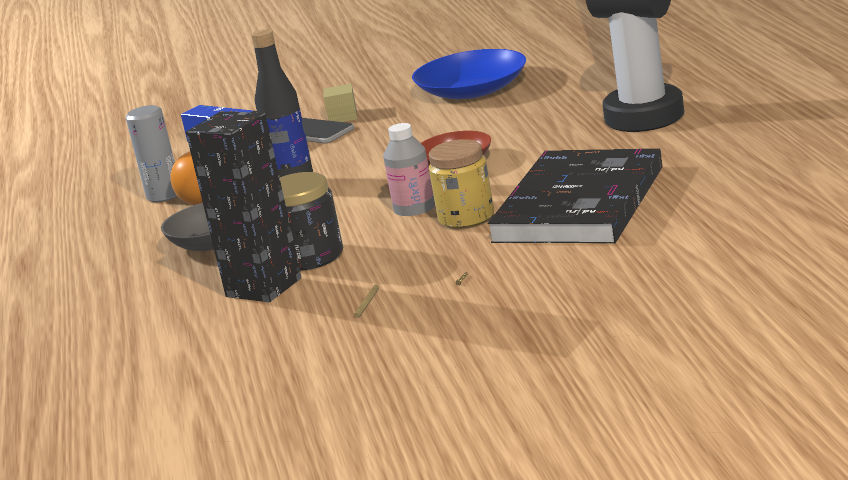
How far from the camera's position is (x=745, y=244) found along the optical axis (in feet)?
6.226

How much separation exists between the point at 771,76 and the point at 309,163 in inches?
27.57

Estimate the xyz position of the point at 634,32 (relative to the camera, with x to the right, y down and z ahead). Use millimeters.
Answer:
(293, -288, 2253)

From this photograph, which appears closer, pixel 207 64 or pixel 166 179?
pixel 166 179

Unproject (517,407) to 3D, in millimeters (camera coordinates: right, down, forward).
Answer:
(95, 169, 1640)

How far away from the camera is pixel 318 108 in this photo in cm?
263.5

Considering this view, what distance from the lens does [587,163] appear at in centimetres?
214.2

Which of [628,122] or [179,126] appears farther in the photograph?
[179,126]

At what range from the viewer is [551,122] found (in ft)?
7.837

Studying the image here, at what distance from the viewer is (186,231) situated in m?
2.205

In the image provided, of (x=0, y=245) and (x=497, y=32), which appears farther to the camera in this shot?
(x=497, y=32)

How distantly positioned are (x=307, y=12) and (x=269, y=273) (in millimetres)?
1328

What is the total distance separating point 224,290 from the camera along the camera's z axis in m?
2.007

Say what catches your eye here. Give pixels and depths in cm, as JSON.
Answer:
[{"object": "box", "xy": [244, 205], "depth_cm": 192.6}, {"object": "book", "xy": [577, 196], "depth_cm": 204.5}]

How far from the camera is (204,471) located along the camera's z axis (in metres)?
1.629

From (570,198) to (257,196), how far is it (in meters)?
0.398

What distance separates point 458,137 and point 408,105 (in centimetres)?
25.7

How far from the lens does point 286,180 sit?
205.6 centimetres
